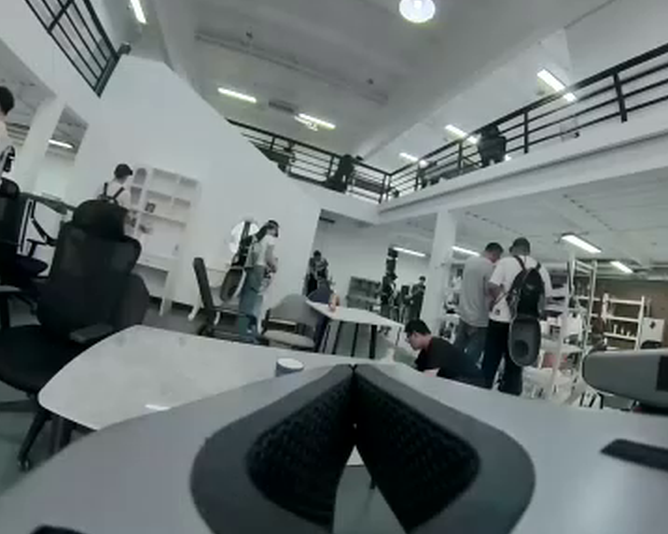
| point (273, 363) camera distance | 0.92 meters |
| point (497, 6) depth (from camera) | 2.71 meters |
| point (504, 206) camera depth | 2.95 meters |
